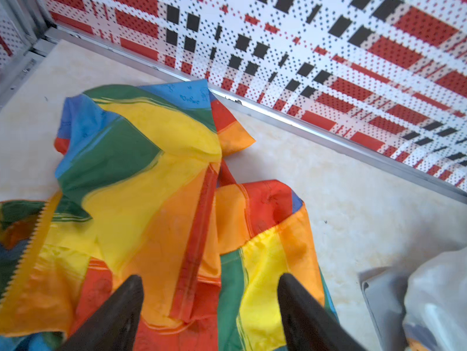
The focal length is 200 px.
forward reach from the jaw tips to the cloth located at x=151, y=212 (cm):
6.1
